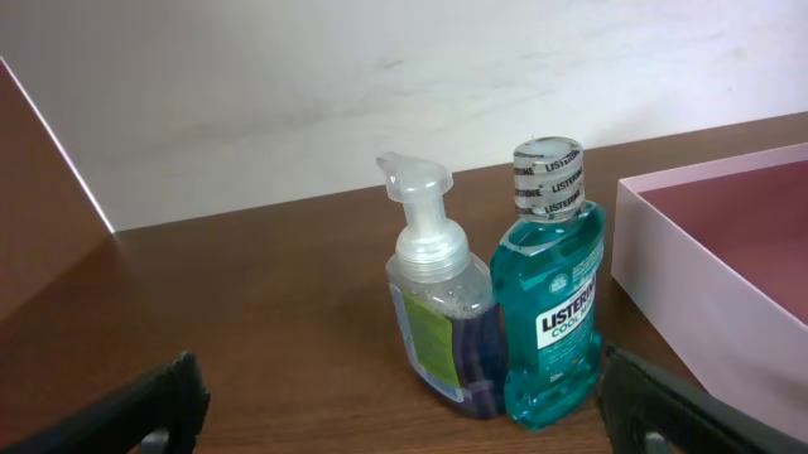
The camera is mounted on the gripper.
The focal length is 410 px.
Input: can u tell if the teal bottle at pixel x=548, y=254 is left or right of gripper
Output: Easy: right.
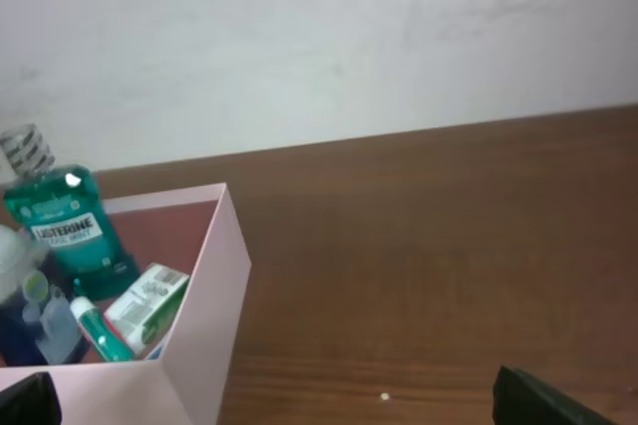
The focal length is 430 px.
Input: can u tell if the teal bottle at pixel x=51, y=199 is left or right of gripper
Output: Easy: left.
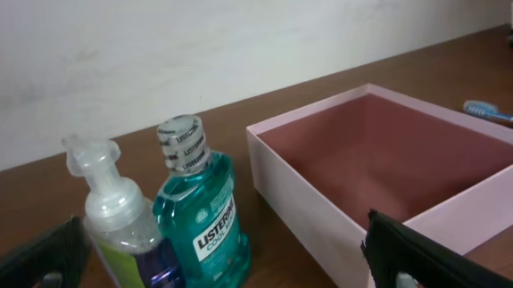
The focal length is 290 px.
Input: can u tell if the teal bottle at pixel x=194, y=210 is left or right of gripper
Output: Easy: left.
